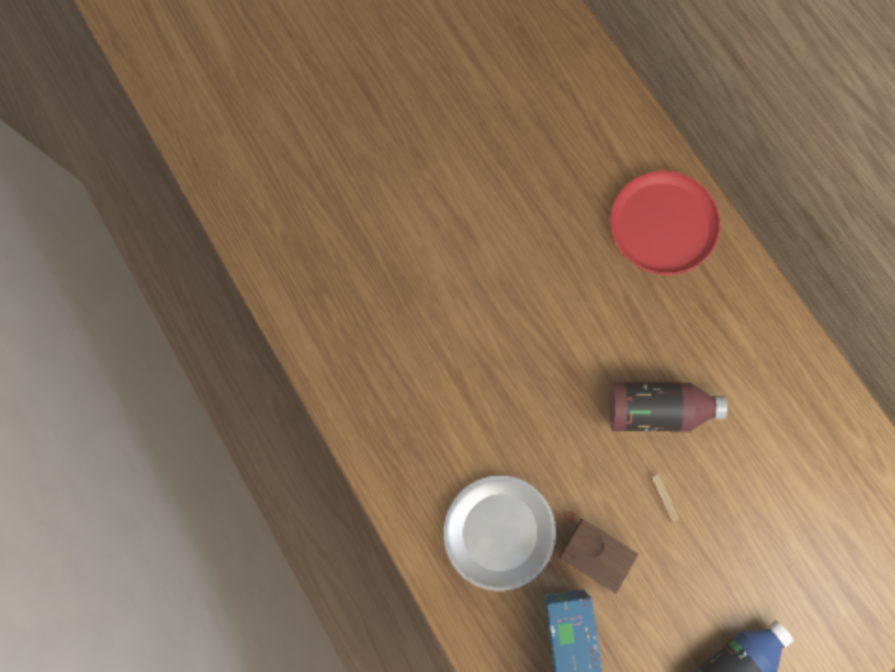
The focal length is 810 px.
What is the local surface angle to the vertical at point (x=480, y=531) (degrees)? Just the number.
90

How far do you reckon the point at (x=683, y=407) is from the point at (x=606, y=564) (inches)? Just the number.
8.4

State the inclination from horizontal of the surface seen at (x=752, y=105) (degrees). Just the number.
90

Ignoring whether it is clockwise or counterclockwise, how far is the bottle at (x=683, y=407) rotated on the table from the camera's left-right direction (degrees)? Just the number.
2

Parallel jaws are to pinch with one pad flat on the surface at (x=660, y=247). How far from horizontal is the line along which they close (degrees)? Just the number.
90

